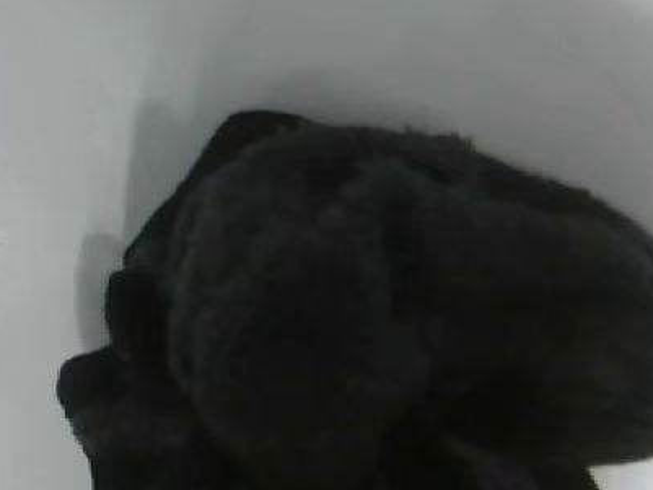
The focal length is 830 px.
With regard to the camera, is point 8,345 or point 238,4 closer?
point 238,4

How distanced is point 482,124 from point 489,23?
0.014 meters

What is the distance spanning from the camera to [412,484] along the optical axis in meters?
0.086

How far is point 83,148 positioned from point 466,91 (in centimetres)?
6.6

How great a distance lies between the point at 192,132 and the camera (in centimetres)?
13.1

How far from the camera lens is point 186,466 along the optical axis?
9.0 cm

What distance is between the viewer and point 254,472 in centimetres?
8.9

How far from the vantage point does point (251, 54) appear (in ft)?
0.398

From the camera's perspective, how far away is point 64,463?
0.183 m

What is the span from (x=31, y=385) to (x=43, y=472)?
0.083 ft

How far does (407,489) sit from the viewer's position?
85 millimetres

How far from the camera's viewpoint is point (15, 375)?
0.174m

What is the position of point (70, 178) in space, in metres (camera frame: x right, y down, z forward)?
(-0.045, -0.012, 0.144)

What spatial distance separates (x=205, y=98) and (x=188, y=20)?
0.012 meters

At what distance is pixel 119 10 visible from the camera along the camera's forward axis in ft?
0.412

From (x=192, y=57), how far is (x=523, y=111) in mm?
49

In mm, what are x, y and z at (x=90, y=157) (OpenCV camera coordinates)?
(-40, -15, 140)

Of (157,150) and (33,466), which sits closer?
(157,150)

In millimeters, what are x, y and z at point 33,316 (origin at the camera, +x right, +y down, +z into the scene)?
(-58, 14, 163)

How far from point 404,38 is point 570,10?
21 mm
